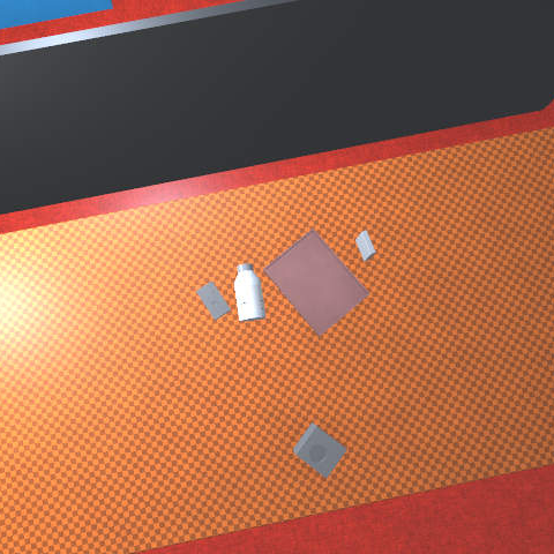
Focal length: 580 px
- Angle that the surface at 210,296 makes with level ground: 1°
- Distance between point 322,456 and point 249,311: 285 mm
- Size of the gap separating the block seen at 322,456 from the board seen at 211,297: 258 mm
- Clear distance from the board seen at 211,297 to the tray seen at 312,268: 94 mm
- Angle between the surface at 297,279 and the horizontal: 0°
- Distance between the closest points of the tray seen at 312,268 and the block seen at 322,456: 159 mm
